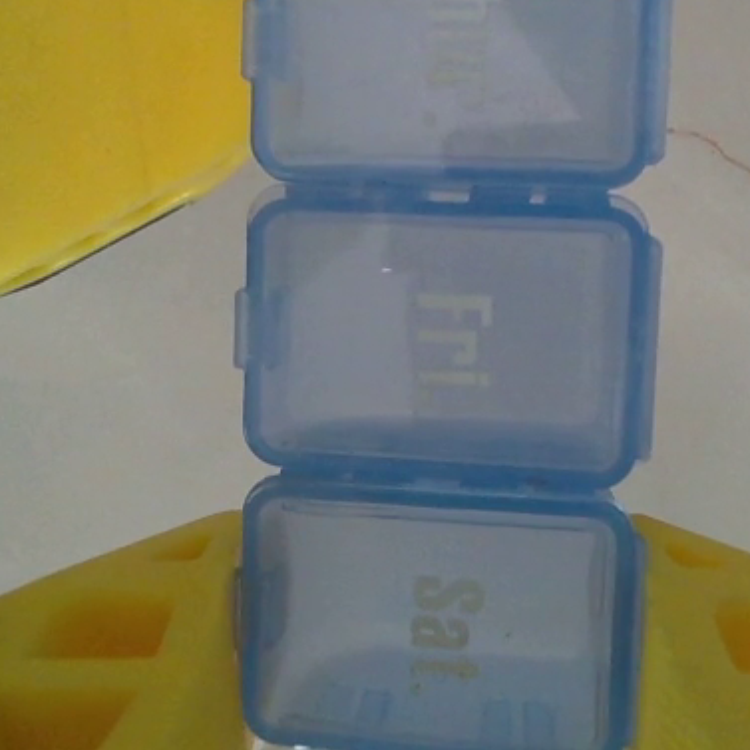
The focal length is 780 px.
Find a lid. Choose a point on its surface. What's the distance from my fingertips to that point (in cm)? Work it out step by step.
Where the fingertips would meet: pixel (441, 556), depth ~ 9.4 cm
Lid: pixel (418, 619), depth ~ 7.7 cm
Forward = object depth - fingertip depth = 7.7 - 9.4 = -1.7 cm
Right of the fingertips ~ -0.2 cm
Down from the fingertips ~ 0.0 cm
Distance = sqrt(forward**2 + right**2 + down**2) = sqrt((-1.7)**2 + (-0.2)**2 + 0.0**2) = 1.7 cm
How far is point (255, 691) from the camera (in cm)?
7.9
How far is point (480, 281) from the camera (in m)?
0.075
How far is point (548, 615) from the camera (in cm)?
7.5
